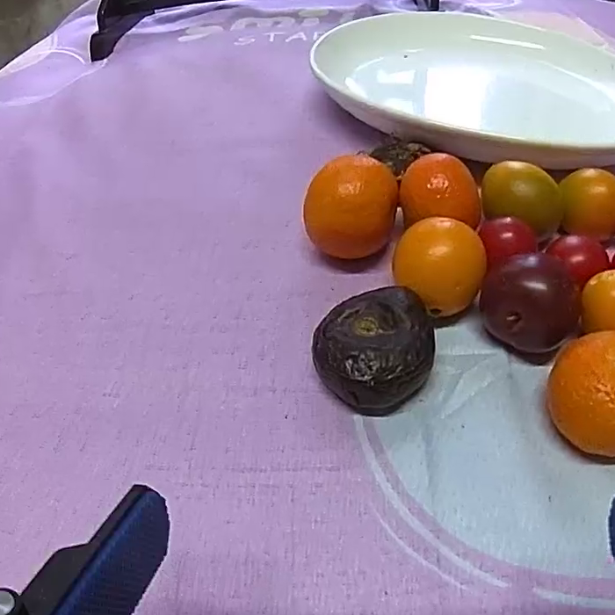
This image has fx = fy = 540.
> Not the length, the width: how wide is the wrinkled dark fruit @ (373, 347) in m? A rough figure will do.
The wrinkled dark fruit @ (373, 347) measures 0.04 m across.
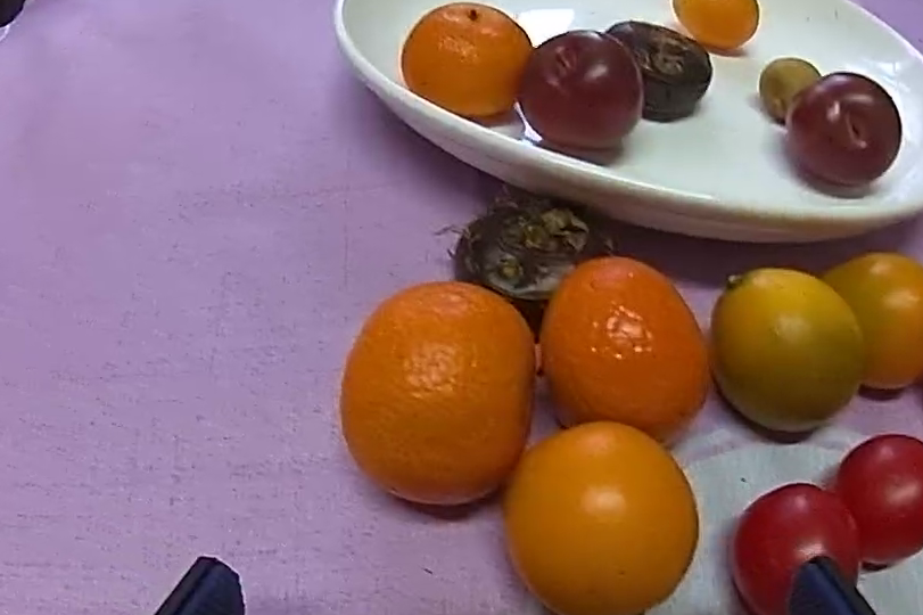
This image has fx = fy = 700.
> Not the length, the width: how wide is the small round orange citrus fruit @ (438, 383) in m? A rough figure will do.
The small round orange citrus fruit @ (438, 383) measures 0.04 m across.
